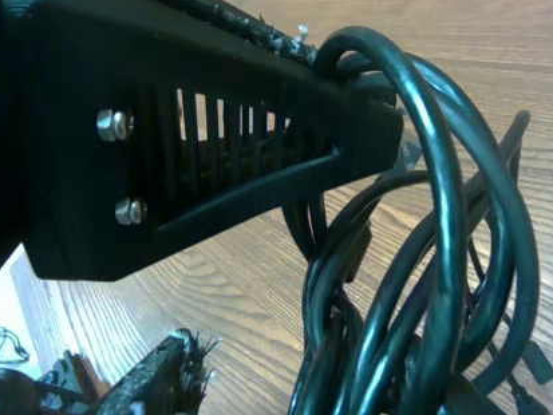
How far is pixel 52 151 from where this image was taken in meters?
0.08

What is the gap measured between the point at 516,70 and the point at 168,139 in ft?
1.56

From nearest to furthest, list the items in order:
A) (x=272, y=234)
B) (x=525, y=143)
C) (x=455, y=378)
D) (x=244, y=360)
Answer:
(x=455, y=378)
(x=525, y=143)
(x=244, y=360)
(x=272, y=234)

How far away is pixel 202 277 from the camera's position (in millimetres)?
553

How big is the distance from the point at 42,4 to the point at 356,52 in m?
0.06

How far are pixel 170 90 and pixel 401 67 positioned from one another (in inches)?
1.70

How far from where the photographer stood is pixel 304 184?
0.337ft

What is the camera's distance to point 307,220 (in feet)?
0.38

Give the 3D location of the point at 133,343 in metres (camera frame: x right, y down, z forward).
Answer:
(-0.177, 0.169, 0.558)

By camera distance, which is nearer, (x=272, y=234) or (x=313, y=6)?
(x=272, y=234)

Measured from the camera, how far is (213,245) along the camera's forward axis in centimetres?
57.6

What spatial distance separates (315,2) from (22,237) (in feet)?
2.69

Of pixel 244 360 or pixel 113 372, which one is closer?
pixel 244 360

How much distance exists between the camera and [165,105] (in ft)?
0.28

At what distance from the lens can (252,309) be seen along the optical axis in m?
0.48

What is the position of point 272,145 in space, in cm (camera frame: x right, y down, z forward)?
(-0.1, -1.4, 9.9)

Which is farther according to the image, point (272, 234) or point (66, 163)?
point (272, 234)

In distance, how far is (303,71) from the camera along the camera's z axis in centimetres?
9.1

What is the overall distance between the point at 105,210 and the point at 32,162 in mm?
16

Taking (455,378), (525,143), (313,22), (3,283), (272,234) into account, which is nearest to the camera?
(455,378)

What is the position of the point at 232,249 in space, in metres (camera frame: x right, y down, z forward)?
(-0.054, 0.052, 0.550)

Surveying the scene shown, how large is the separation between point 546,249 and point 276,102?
0.33 metres

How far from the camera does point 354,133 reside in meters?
0.10
